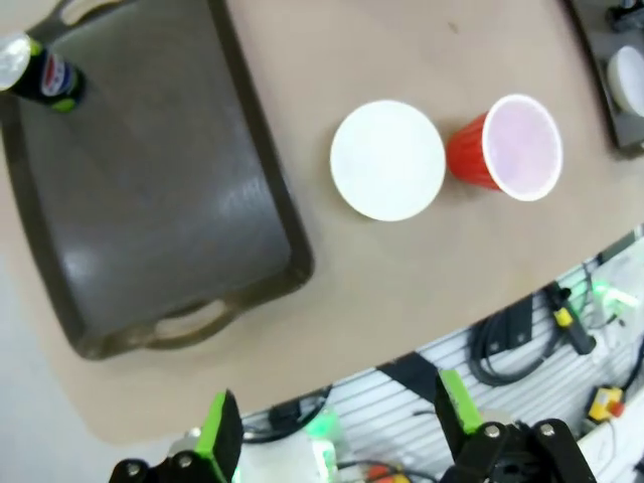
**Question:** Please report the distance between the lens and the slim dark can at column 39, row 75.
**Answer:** ~23.0 cm.

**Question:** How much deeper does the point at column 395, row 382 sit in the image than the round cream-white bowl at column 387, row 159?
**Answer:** ~26.9 cm.

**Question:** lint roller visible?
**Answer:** No.

